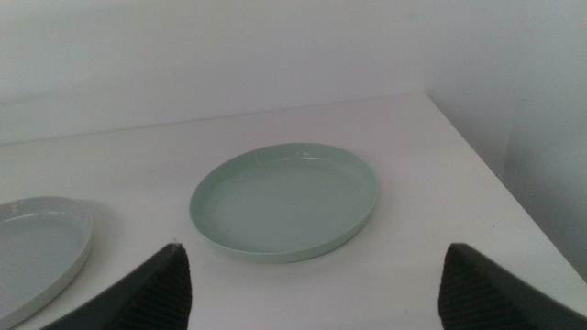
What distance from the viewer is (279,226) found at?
0.393 m

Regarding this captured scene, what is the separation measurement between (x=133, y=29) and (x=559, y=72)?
0.560m

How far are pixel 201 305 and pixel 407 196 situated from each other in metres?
0.222

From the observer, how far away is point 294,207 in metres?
0.417

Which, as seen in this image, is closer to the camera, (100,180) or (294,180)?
(294,180)

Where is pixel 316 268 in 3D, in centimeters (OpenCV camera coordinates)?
(1.9, 8.7, 34.7)

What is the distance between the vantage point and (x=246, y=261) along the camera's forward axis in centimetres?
36.2

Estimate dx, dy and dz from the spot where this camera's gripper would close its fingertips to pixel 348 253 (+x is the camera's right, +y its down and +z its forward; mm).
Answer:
(40, 46, 239)

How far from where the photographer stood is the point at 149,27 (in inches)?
22.37

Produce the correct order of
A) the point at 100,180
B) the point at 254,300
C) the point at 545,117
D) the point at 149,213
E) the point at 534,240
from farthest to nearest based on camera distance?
the point at 545,117, the point at 100,180, the point at 149,213, the point at 534,240, the point at 254,300

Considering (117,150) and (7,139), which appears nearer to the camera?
(117,150)

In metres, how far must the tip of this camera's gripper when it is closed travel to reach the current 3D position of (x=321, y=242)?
0.230

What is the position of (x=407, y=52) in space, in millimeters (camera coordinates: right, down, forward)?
(165, -162, 604)

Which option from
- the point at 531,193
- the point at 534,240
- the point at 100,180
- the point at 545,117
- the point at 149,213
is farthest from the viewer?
the point at 531,193

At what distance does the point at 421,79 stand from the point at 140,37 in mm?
410

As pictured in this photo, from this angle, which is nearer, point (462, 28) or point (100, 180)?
point (100, 180)

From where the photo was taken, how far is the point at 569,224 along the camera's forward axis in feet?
1.717

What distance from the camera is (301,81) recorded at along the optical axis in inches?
24.42

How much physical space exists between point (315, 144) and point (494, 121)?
1.153ft

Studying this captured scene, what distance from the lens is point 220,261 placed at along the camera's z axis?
36.4cm

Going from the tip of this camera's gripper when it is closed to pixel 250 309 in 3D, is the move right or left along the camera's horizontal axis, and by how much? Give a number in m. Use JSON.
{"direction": "left", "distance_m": 0.039}

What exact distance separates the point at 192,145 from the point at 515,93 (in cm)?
49.7

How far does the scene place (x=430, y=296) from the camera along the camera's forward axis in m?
0.313

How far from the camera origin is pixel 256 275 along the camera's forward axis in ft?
1.137

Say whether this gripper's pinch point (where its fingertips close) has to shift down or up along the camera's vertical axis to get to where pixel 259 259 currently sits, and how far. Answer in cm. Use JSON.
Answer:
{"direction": "down", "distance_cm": 4.9}

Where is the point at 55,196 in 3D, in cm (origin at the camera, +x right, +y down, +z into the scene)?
(-25.5, 3.5, 44.7)

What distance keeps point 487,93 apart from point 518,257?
0.376 metres
